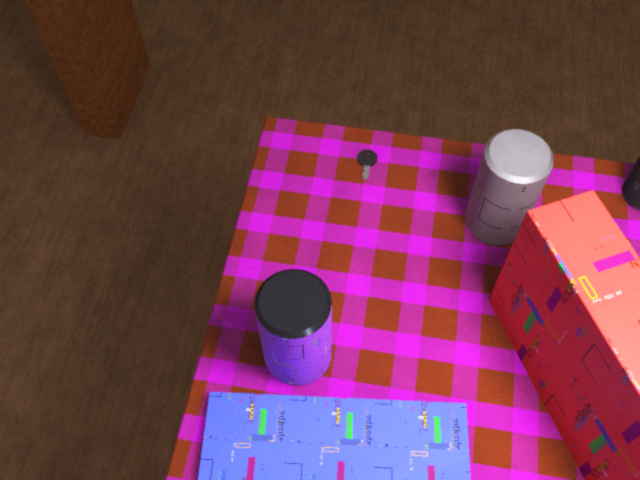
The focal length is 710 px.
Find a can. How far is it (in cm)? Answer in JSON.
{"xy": [295, 325], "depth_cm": 59.2}
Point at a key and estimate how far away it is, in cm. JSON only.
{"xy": [366, 161], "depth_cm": 82.9}
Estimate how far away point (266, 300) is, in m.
0.604
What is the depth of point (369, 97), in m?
2.102
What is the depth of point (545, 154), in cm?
68.2
